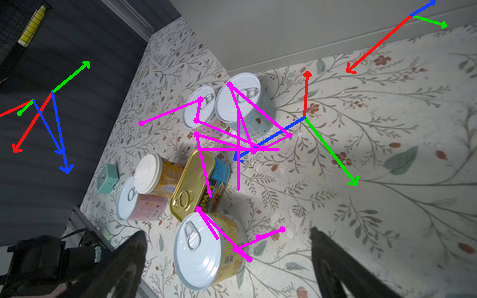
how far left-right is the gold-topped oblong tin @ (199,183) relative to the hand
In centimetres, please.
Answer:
4.2 cm to the left
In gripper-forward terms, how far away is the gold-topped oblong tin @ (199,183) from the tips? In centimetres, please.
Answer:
13.2 cm
